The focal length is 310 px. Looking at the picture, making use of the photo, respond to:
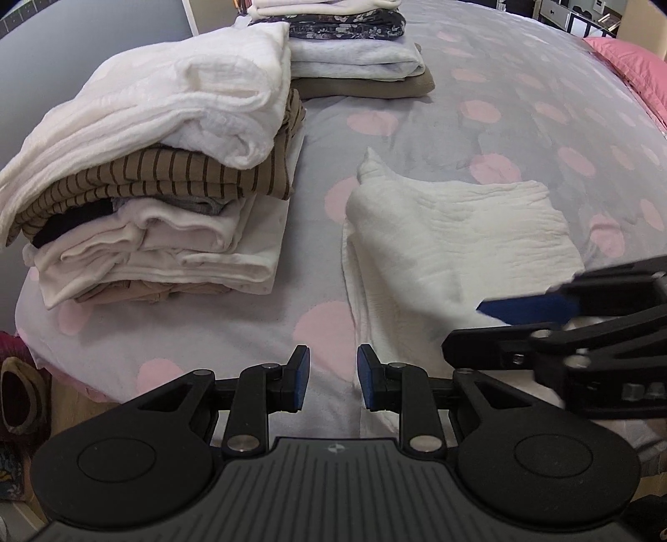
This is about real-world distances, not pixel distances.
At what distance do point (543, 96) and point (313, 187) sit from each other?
55.0 centimetres

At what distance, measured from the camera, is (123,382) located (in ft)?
0.81

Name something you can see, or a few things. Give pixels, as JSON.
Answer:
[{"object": "cream crinkled garment", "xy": [455, 238]}, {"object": "pink pillow", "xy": [634, 67]}]

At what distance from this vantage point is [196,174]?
0.17 m

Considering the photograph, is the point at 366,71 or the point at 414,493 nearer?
the point at 414,493

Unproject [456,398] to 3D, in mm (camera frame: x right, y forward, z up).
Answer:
(37, 86, -38)

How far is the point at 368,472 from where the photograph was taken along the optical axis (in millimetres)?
52

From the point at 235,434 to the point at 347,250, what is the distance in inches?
9.38

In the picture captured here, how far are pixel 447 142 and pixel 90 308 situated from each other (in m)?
0.50

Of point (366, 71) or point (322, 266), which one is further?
point (366, 71)

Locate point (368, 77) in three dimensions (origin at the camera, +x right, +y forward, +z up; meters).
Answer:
(0.047, 0.374, 0.282)

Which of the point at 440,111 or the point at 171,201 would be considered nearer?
the point at 171,201

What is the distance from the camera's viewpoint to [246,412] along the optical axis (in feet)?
0.23

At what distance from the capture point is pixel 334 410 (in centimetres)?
22.8

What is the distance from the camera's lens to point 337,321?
0.864 ft

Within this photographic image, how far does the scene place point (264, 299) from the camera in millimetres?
278

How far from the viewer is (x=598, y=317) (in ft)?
0.34

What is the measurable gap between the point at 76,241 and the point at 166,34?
6.409ft
